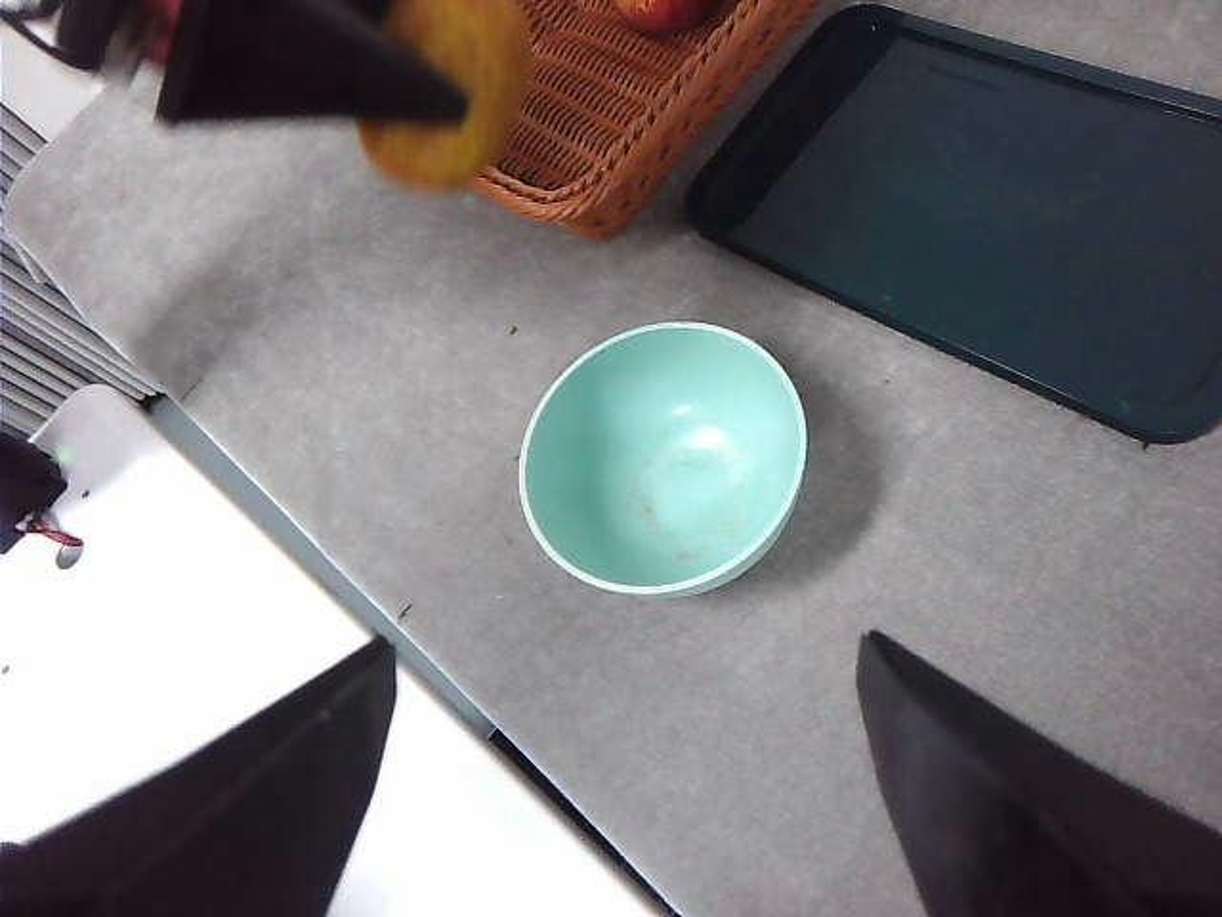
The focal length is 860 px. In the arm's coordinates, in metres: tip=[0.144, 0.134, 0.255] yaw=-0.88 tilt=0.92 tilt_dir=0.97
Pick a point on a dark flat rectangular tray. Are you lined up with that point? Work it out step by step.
Dark flat rectangular tray: at (993, 201)
Going straight down, the gripper lands at: (842, 827)
Gap right in the image: about 0.100 m
Gap up in the image: about 0.265 m
Image right, in the arm's axes = (cos(yaw), sin(yaw)) = (cos(-0.88), sin(-0.88)) = (0.637, -0.771)
Image up, in the arm's axes = (-sin(yaw), cos(yaw)) = (0.771, 0.637)
Move = gap right * image right + gap up * image up = 0.100 * (0.637, -0.771) + 0.265 * (0.771, 0.637) = (0.268, 0.092) m
Target = tip + move = (0.144, 0.134) + (0.268, 0.092) = (0.412, 0.226) m
Distance to move = sqrt(0.268^2 + 0.092^2) = 0.283 m
Lined up (within 0.02 m)? 0.283 >= 0.02, so no
